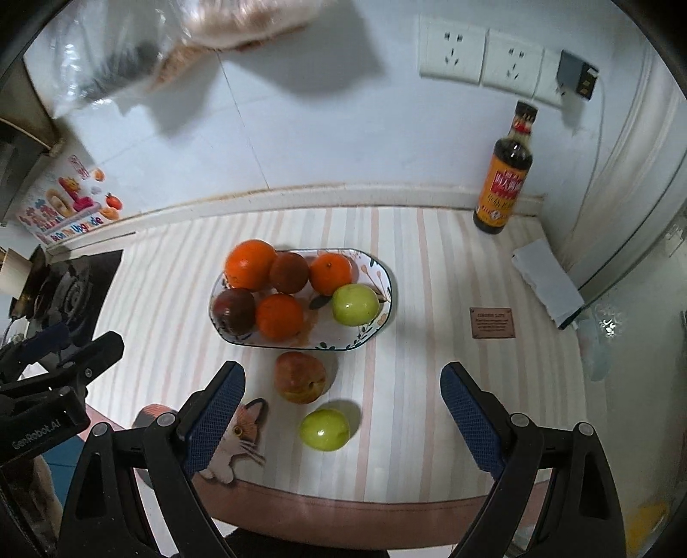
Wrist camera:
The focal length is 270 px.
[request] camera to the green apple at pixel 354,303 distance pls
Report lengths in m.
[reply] 0.321 m
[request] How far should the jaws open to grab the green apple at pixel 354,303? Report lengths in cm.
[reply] 5.7 cm
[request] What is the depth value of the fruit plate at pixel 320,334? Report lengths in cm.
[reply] 35.9 cm
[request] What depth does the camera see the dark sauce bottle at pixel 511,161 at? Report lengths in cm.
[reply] 28.5 cm
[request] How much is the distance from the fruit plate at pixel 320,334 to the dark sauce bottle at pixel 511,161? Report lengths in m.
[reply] 0.368 m
